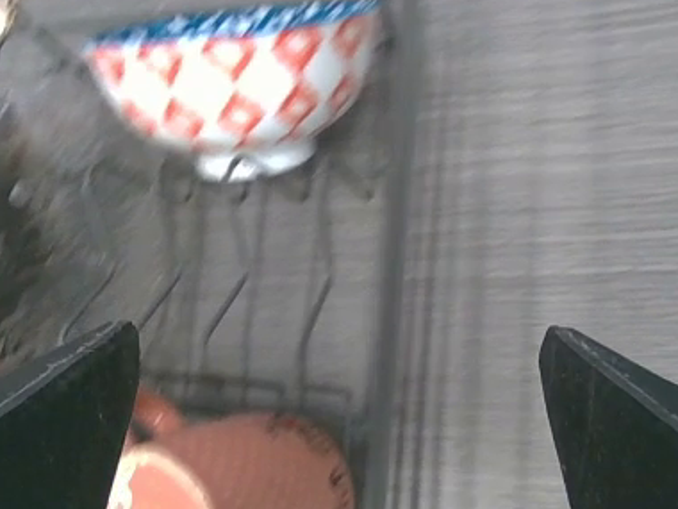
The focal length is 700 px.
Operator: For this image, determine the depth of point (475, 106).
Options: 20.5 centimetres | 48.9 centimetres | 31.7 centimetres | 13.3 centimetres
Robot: 31.7 centimetres
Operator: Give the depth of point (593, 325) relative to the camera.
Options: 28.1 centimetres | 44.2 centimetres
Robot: 28.1 centimetres
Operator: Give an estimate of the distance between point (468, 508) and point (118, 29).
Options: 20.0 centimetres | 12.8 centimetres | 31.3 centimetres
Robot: 31.3 centimetres
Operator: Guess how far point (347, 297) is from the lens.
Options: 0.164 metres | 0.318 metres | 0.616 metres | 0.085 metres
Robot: 0.318 metres
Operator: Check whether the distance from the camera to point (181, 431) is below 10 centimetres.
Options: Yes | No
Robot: No
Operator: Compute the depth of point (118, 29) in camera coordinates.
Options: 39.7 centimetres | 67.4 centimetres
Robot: 39.7 centimetres
